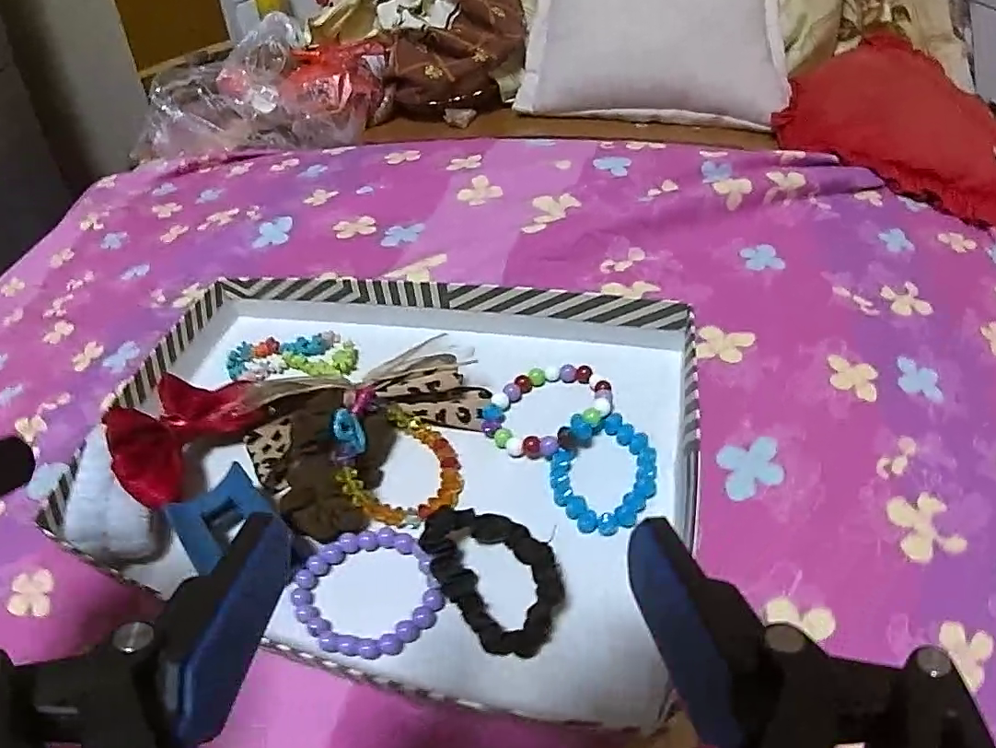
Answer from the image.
Operator: If the picture were rotated 90 degrees to the left, would the red bow sit below or above the black scrunchie?
Robot: Below
Operator: Horizontally speaking, is the black scrunchie between the red bow and the right edge of the image?
Robot: Yes
Operator: If this photo were printed on thin paper, held up to a light and viewed from the back, on which side would the red frilled cushion at (880,103) be: left or right?
Robot: Left
